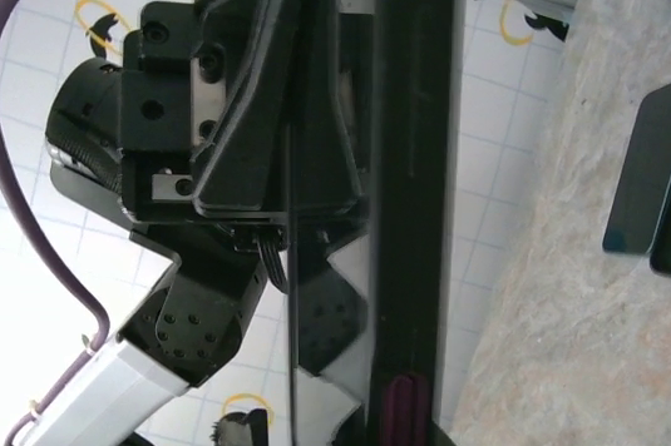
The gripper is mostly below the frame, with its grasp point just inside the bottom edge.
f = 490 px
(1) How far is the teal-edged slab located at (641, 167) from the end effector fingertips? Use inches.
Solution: approx. 16.7 inches
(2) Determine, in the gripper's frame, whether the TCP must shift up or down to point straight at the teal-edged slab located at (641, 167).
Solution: down
